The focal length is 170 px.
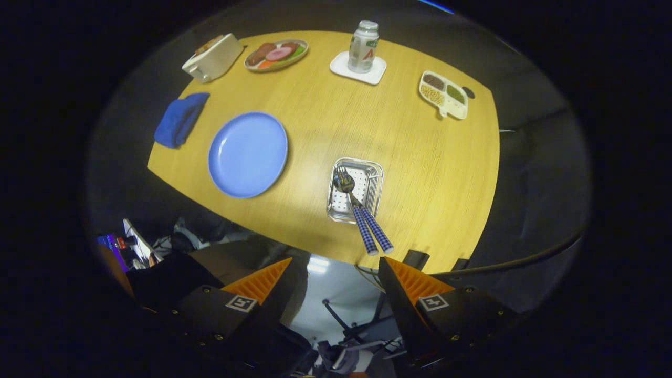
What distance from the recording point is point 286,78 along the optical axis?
0.333m

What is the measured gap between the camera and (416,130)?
0.339m

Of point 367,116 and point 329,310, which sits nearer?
point 367,116

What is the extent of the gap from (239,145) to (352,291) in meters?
1.183

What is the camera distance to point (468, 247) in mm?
353

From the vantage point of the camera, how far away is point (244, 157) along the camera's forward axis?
0.332m

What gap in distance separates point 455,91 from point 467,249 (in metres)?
0.506

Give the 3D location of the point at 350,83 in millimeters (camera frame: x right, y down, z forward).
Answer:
(26, -317, 336)

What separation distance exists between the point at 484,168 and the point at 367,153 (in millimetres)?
340

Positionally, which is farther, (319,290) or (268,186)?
(319,290)

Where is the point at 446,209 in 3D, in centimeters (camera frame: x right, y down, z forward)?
(24.7, 3.7, 34.6)

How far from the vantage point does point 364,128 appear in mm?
339

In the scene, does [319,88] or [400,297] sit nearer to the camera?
[400,297]

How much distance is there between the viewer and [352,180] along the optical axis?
1.047ft

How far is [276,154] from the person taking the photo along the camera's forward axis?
33.0 cm

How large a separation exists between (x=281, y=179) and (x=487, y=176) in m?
0.529

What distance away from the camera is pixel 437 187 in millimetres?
344

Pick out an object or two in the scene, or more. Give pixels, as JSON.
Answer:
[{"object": "wire cutlery holder", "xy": [355, 190]}]
